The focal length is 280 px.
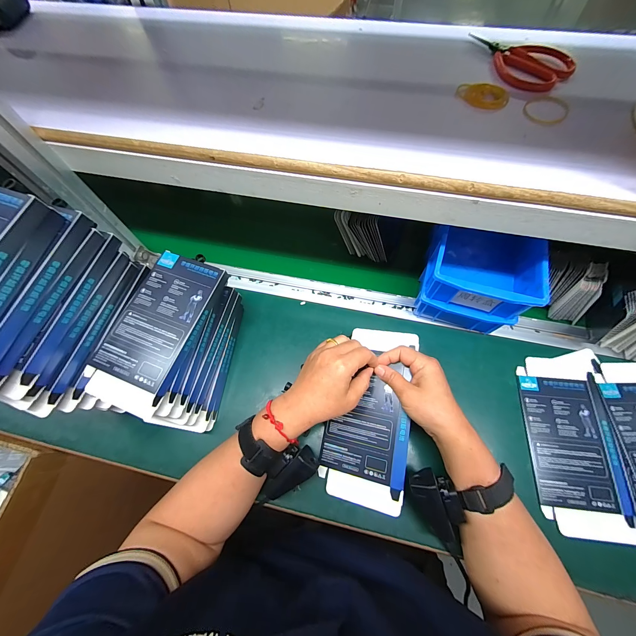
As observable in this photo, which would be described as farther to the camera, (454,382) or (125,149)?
(454,382)

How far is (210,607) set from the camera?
8.89 inches

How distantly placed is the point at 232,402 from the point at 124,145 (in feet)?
1.153

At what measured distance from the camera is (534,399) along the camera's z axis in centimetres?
40.3

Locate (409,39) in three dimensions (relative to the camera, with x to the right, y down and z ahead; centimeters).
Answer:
(12.7, -38.5, 38.5)

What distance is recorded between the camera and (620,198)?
0.846 feet

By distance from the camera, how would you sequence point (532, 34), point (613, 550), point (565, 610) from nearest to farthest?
point (565, 610) → point (613, 550) → point (532, 34)

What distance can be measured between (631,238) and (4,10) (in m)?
0.858

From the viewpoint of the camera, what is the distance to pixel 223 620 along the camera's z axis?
215 millimetres

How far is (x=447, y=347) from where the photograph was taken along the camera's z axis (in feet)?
1.451

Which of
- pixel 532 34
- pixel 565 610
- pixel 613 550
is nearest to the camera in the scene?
pixel 565 610

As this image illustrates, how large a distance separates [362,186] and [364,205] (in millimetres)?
25

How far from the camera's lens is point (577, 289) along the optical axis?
1.272ft

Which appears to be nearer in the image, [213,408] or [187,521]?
[187,521]

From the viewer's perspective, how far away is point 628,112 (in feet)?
1.009

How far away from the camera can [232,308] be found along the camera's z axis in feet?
1.358

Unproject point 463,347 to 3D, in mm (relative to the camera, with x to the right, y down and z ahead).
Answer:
(231, 47, 442)

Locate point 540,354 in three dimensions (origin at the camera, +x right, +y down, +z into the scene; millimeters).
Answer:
(348, 57, 435)

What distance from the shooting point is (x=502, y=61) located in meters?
0.345

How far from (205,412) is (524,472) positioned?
1.445 feet

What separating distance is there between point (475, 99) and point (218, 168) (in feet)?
1.003

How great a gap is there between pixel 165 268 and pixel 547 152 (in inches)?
17.96
